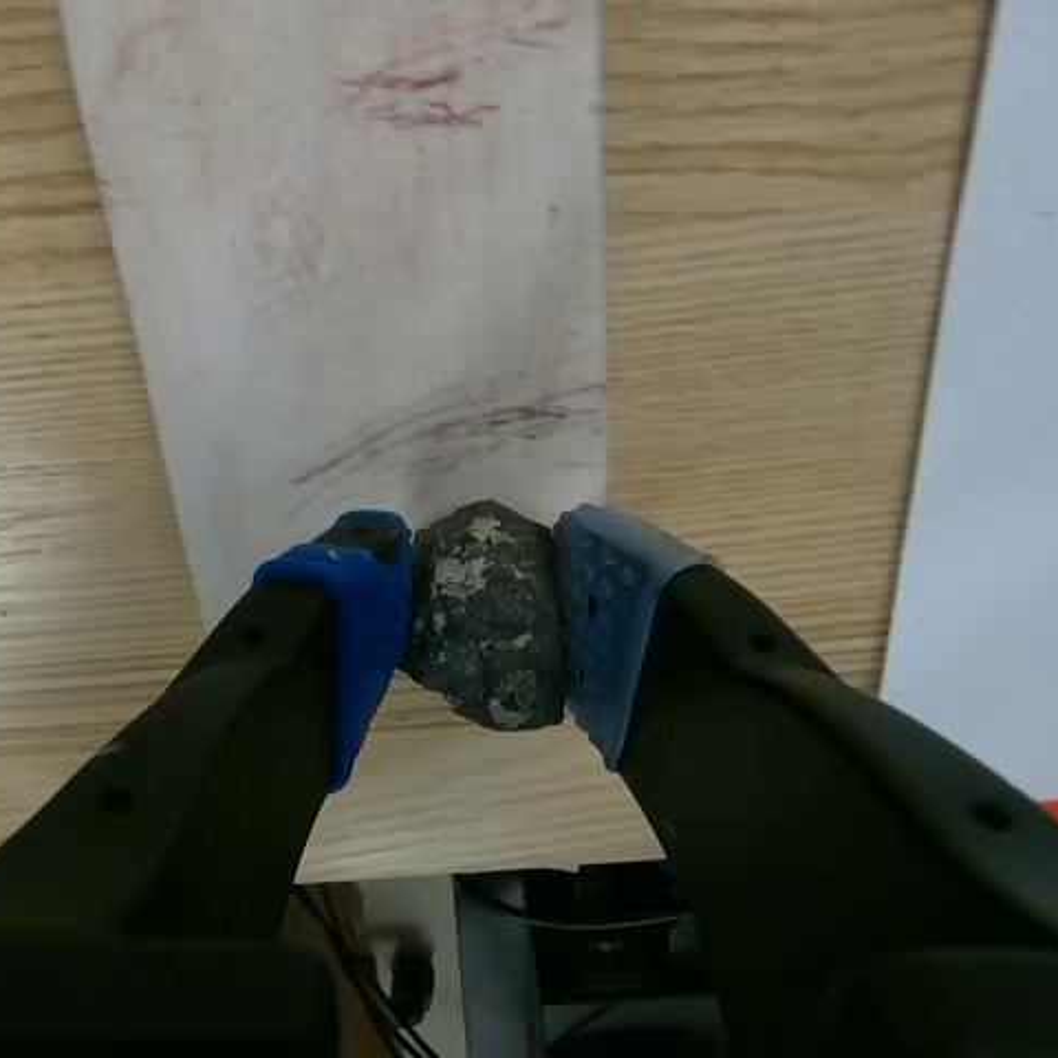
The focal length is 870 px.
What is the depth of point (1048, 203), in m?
0.114
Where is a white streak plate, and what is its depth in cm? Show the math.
Pixel: (351, 287)
Opposite edges: (131, 310), (602, 300)
Apparent size = √((602 - 131)² + (310 - 300)²) = 471 px
Physical size ≈ 5.8 cm
Distance = focal length · physical size / apparent size = 870 · 5.8 / 471 = 10.7 cm
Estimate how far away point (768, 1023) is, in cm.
8.7
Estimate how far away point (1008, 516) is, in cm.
13.3
